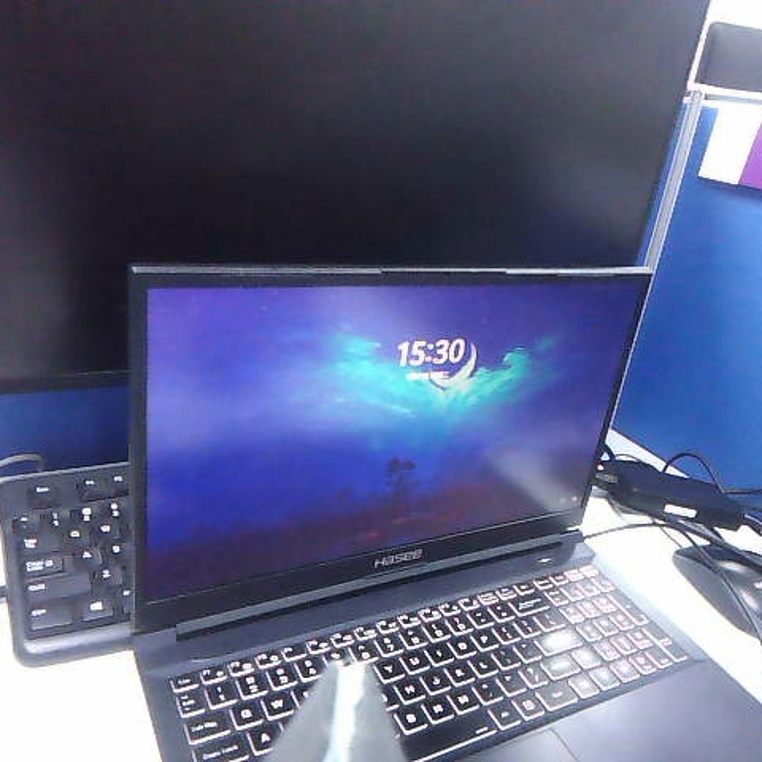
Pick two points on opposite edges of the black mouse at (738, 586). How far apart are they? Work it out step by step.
True size ≈ 4.6 cm
Edge pixels: (716, 608), (756, 569)
Size in the image = √((756 - 716)² + (608 - 569)²) = 56 px
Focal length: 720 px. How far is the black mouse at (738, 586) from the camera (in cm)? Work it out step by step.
Distance from the camera = focal length · true size / size in the image = 720 · 4.6 / 56 = 59.1 cm
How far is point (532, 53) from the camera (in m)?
0.539
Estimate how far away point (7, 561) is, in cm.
46.8
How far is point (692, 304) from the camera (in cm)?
90.2
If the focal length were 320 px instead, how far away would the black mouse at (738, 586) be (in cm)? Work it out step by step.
Distance from the camera = focal length · true size / size in the image = 320 · 4.6 / 56 = 26.3 cm
